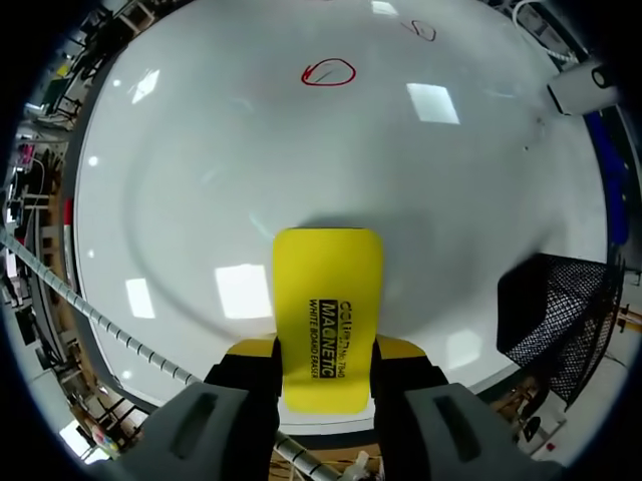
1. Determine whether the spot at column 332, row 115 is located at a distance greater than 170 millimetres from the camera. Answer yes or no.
No
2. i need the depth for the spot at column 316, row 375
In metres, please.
Around 0.089 metres
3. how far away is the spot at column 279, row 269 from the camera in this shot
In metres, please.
Around 0.089 metres
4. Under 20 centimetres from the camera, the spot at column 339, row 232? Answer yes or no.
Yes
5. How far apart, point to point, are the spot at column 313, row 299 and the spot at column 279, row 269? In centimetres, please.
Around 1.9 centimetres
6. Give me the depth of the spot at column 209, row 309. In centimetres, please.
Around 12.2 centimetres
